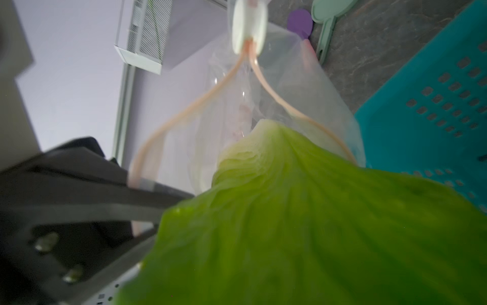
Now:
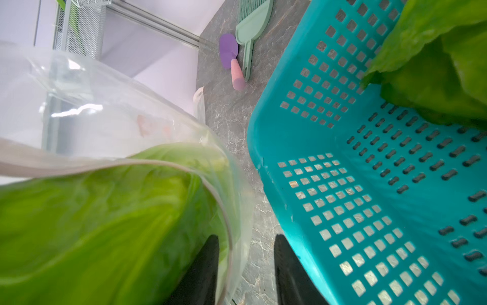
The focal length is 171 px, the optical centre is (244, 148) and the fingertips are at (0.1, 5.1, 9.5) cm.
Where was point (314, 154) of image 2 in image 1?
[432, 168]
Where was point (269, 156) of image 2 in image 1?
[376, 161]
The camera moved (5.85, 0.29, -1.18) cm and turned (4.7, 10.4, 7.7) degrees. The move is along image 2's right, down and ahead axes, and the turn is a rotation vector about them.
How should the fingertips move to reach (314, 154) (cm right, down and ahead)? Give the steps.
In image 1: (432, 168)
Lens distortion: small
With the camera's turn undone = (432, 168) rotated by (-4.7, -10.4, -7.7) degrees = (377, 158)
Parallax in x = 377 - 314 = 63 px
Pixels from centre = 377 - 244 = 133 px
Depth = (focal length · move right - pixels from centre · move ahead) / parallax = (171 · 5.85 - 133 · (-1.18)) / 63 = (1000.35 - (-156.94)) / 63 = 1157.29 / 63 = 18.4 cm
Right of the camera = (x - centre x) · depth / focal length = (314 - 244) · 18.4 / 171 = 7.5 cm
Down from the camera = (y - centre y) · depth / focal length = (154 - 148) · 18.4 / 171 = 0.6 cm
From the fingertips = (right, down, depth) - fingertips = (7.5, 0.6, 18.4) - (0.1, 5.1, 9.5) = (7.4, -4.5, 8.9) cm
Would the fingertips close on that exact spot? no
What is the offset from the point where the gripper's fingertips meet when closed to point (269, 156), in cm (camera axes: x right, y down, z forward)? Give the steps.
In image 1: (376, 161)
Lens distortion: small
With the camera's turn undone = (376, 161) rotated by (-4.7, -10.4, -7.7) degrees = (334, 159)
Parallax in x = 334 - 269 = 65 px
Pixels from centre = 334 - 244 = 90 px
Depth = (focal length · move right - pixels from centre · move ahead) / parallax = (171 · 5.85 - 90 · (-1.18)) / 65 = (1000.35 - (-106.2)) / 65 = 1106.55 / 65 = 17.0 cm
Right of the camera = (x - centre x) · depth / focal length = (269 - 244) · 17.0 / 171 = 2.5 cm
Down from the camera = (y - centre y) · depth / focal length = (156 - 148) · 17.0 / 171 = 0.8 cm
From the fingertips = (right, down, depth) - fingertips = (2.5, 0.8, 17.0) - (0.1, 5.1, 9.5) = (2.4, -4.3, 7.5) cm
Would the fingertips close on that exact spot? no
